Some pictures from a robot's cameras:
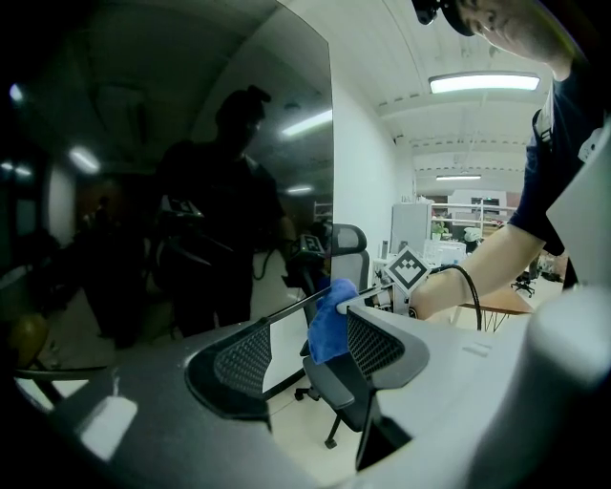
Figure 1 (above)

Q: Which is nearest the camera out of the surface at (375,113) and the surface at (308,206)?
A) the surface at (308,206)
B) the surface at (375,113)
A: A
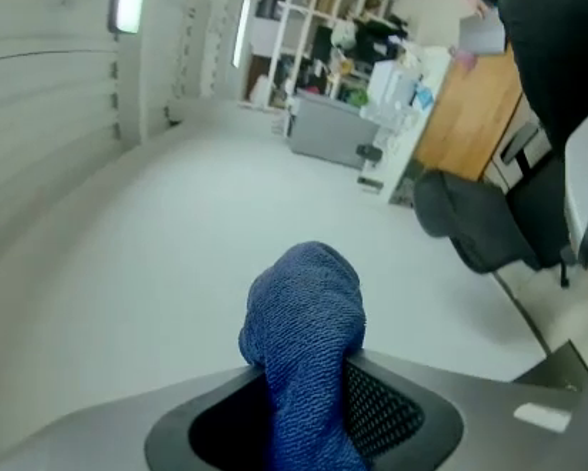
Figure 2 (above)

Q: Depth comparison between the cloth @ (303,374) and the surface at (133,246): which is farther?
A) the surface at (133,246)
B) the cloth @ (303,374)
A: A
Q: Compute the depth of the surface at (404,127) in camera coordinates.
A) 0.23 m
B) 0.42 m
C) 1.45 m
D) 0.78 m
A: C
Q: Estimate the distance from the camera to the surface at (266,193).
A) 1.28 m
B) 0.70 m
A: A
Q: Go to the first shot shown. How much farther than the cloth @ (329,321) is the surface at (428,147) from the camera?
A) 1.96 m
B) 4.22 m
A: A
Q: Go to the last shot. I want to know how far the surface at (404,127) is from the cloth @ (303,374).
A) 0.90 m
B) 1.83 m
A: B
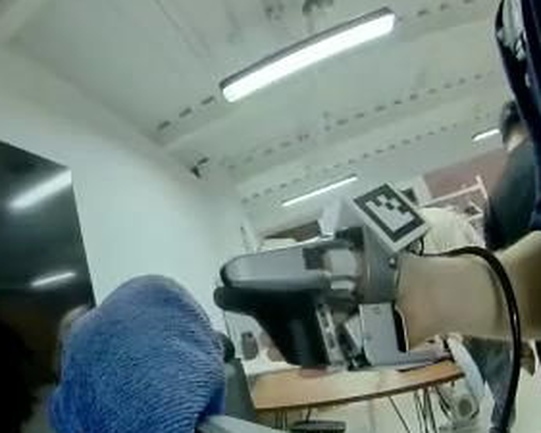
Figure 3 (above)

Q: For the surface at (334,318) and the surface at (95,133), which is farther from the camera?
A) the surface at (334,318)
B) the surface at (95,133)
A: B
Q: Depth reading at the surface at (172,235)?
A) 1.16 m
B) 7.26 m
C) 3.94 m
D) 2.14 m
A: D
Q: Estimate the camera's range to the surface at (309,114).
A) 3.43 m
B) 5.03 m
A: A
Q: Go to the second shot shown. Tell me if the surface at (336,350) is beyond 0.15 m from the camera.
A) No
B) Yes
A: A
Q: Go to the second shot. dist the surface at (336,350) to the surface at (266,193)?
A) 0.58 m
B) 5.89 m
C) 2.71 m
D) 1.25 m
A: D
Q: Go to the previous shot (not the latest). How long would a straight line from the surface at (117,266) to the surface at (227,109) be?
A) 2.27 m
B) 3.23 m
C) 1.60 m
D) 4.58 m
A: A
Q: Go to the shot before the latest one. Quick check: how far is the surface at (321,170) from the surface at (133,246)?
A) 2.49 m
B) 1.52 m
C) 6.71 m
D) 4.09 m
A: B
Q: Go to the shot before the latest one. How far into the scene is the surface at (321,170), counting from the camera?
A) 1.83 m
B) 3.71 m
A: A
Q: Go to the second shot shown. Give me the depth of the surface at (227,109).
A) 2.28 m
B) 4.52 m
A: A
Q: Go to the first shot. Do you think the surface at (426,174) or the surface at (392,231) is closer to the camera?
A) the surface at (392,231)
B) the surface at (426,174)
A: A
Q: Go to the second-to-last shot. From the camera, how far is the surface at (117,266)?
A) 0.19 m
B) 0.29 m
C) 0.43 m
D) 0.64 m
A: D
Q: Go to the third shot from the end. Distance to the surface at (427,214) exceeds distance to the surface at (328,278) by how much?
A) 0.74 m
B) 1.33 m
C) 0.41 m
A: B
